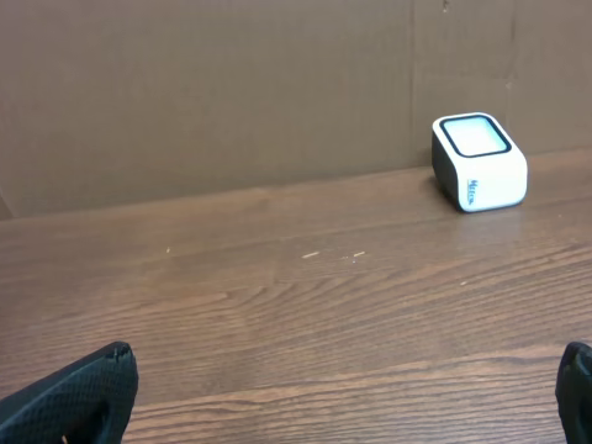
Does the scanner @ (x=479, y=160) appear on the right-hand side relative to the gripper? yes
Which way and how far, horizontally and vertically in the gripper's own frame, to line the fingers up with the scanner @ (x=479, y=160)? right: 16.6 cm, down: 7.1 cm
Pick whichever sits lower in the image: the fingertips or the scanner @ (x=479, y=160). the fingertips
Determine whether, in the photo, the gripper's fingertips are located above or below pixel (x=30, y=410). above
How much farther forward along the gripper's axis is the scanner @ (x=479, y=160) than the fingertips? approx. 39.3 cm
